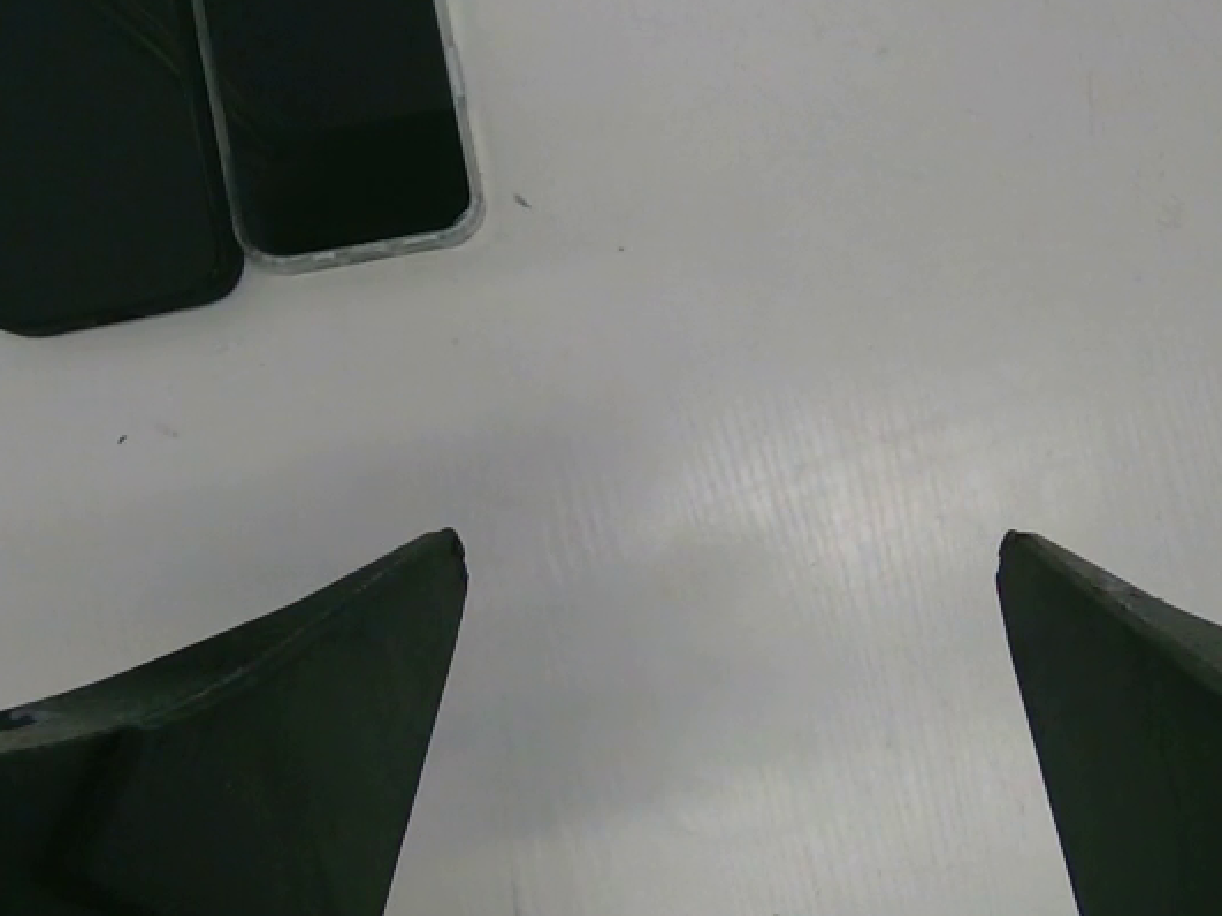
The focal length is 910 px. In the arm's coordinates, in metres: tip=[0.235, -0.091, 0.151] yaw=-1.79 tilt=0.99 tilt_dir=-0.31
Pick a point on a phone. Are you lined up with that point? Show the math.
Phone: pixel (337, 95)
Going straight down, the gripper lands at: (678, 546)
Error right in the image ≈ -0.107 m
Error up in the image ≈ 0.141 m
Image right, in the arm's axes = (cos(yaw), sin(yaw)) = (cos(-1.79), sin(-1.79)) = (-0.217, -0.976)
Image up, in the arm's axes = (-sin(yaw), cos(yaw)) = (0.976, -0.217)
Move = error right × image right + error up × image up = -0.107 × (-0.217, -0.976) + 0.141 × (0.976, -0.217) = (0.161, 0.074) m
Target = tip + move = (0.235, -0.091) + (0.161, 0.074) = (0.396, -0.017) m
Length of the move = √(0.161² + 0.074²) = 0.177 m
Lined up (within 0.02 m)? 0.177 ≥ 0.02, so no
